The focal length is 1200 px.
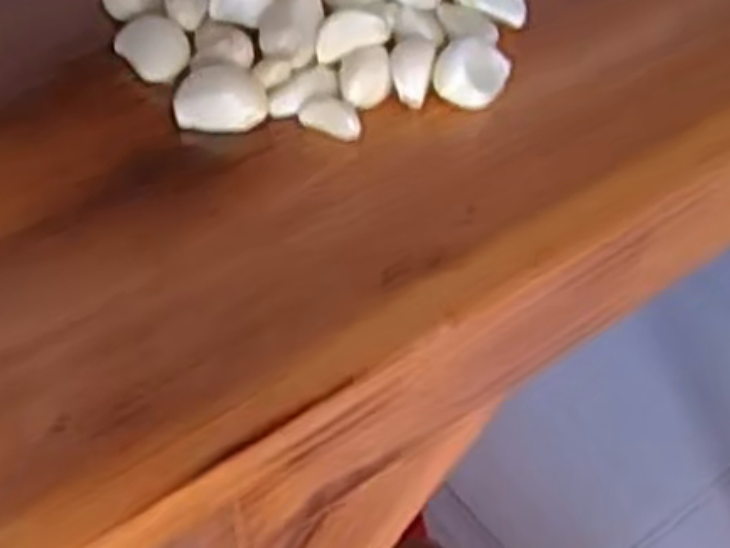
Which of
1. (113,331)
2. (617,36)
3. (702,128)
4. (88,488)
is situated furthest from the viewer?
(617,36)

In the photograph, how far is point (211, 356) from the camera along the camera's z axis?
320 mm

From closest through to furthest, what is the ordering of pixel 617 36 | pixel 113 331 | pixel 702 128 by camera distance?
pixel 113 331
pixel 702 128
pixel 617 36

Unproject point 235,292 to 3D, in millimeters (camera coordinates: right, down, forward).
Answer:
(-36, 5, 336)

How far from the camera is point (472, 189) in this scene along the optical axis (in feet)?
1.18

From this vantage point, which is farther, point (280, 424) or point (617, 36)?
point (617, 36)

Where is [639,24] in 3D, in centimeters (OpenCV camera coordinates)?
(9.7, -8.8, 41.8)

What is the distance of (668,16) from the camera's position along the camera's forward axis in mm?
422

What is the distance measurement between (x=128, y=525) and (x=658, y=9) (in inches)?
10.32

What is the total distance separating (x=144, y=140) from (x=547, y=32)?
0.470 ft

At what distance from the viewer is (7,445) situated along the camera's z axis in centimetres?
30.1

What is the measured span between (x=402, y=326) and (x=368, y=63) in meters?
0.10

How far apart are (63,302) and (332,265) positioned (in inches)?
2.95

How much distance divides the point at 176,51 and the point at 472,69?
97 millimetres

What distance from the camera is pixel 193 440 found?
0.30 m

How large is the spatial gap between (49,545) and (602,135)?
20.3 centimetres

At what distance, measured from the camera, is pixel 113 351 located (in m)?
0.32

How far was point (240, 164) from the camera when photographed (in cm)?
37.0

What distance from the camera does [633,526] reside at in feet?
3.80

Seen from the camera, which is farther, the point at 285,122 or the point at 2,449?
the point at 285,122

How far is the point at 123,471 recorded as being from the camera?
29.4 cm

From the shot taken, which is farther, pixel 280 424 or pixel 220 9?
pixel 220 9

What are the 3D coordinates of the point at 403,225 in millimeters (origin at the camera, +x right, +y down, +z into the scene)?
(11, -14, 349)
